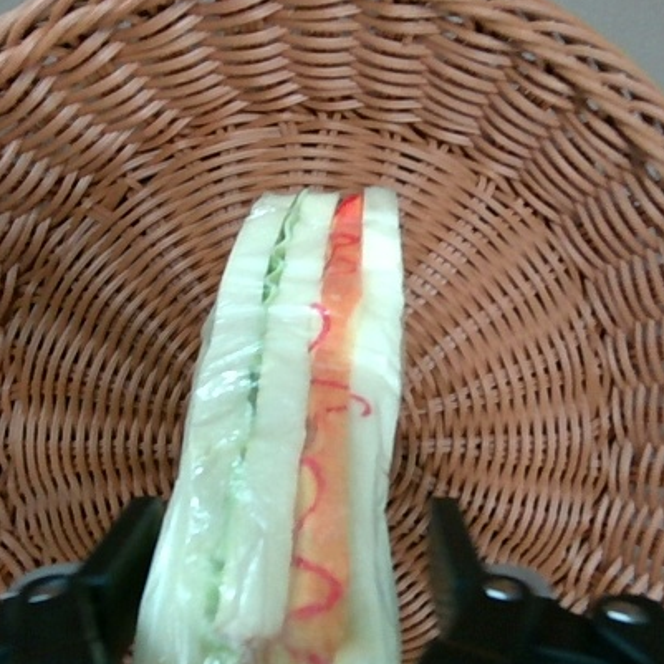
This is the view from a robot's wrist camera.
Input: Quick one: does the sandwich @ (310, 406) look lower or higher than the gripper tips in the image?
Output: Higher.
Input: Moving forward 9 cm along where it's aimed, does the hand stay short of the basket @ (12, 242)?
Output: No.
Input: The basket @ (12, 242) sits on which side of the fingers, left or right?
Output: Left.
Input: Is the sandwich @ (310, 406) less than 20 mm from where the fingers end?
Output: No.
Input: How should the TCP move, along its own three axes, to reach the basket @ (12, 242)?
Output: Left 9.9 cm / up 6.8 cm / forward 6.1 cm.
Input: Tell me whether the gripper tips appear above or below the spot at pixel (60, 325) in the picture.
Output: Below.
